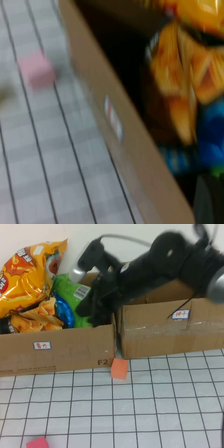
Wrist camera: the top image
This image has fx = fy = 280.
<question>Between the spot at (32,110) and the spot at (162,76), what's the distance in inches?</question>
<answer>7.1 inches.</answer>
<question>Now find how far the spot at (91,90) is from the spot at (121,113). (Unit: inches)</question>
<answer>3.3 inches.</answer>
<question>At what distance from the camera does the spot at (91,44) appear in inches?</question>
<answer>8.6 inches.</answer>
<question>depth from camera for the spot at (59,29)
(Unit: inches)</question>
<answer>16.7 inches.</answer>
